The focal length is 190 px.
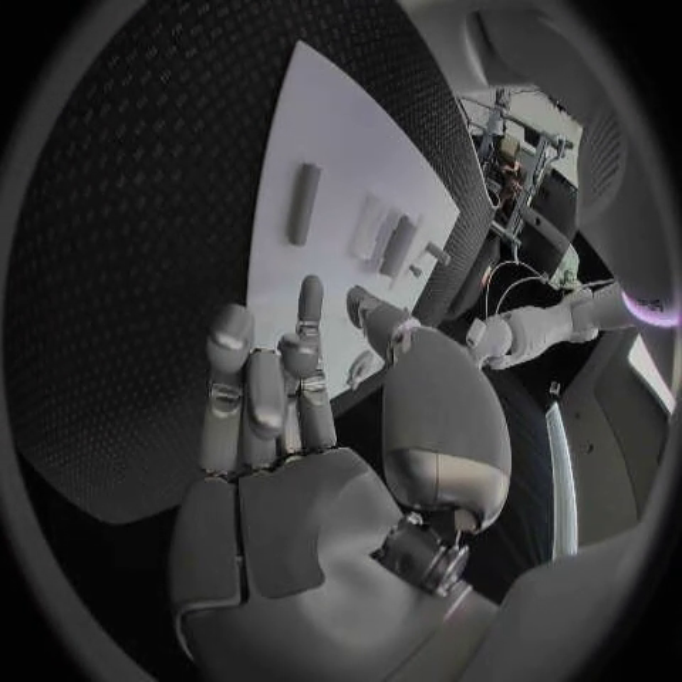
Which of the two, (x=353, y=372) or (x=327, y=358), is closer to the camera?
(x=327, y=358)

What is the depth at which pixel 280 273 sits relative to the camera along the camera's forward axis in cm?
16.5

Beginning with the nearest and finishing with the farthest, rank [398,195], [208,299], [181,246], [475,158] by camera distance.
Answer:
[181,246]
[208,299]
[398,195]
[475,158]

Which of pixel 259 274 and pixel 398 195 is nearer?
pixel 259 274

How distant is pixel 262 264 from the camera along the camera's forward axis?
0.149 metres

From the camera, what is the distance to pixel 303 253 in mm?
169

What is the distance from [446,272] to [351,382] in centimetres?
35.6

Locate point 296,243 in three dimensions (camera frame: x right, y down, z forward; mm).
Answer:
(-32, -63, 146)

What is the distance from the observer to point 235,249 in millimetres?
129

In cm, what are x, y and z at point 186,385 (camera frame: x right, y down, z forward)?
(-15.2, 3.7, 15.6)

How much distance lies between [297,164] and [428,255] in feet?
0.943

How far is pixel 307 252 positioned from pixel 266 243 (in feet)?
0.139

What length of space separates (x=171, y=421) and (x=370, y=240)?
0.281 m

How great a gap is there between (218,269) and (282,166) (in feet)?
0.257

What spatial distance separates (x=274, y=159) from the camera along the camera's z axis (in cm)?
10.6

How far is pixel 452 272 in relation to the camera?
49.5 cm

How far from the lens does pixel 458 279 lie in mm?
580

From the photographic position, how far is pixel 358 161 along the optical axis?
14.4 centimetres

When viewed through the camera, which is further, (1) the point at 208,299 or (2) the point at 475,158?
(2) the point at 475,158

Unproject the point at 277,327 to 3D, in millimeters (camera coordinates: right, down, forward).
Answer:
(-63, -11, 200)

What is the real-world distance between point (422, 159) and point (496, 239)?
165.0 centimetres

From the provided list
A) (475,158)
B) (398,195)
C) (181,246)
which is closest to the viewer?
(181,246)

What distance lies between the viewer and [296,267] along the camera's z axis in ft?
0.566
